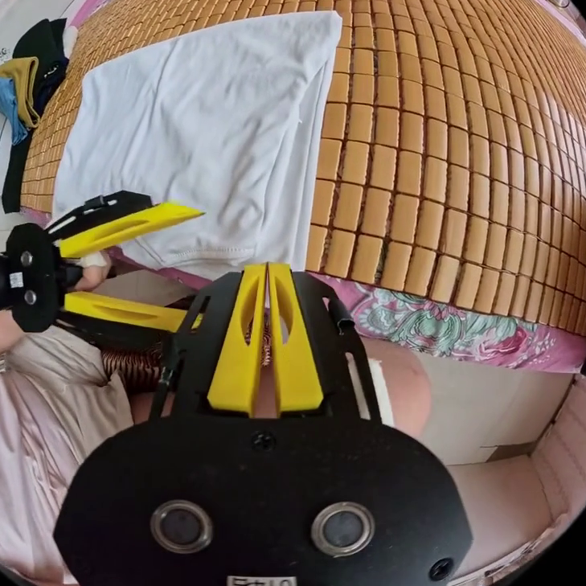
[request] Depth to the spot at 191,90, please. I need it in centimeters.
[reply] 18.5 cm.
[request] How far does the spot at 283,145 lie from the point of view of this shot? I need it in centimeters.
[reply] 18.0 cm.
[request] how far apart the spot at 329,264 and the spot at 359,143
I need it in centimeters.
[reply] 11.7 cm.
[request] I need to know if the spot at 216,232 is closer than 44 cm to the camera. (yes/no)
[reply] Yes.
[request] How far back from the lens is the spot at 305,145? I need it in centimeters.
[reply] 17.7 cm.
[request] Estimate how far from the lens the spot at 411,219 is. I need it in centimeters.
[reply] 17.9 cm.
